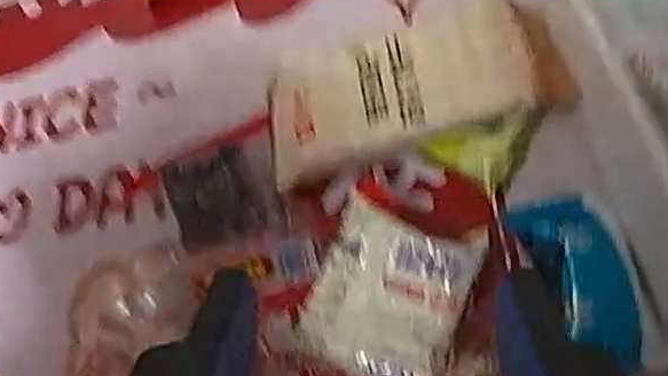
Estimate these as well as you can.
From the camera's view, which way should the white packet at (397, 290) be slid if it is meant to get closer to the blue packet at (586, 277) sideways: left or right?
right
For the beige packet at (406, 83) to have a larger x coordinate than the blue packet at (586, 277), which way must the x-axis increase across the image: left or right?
left
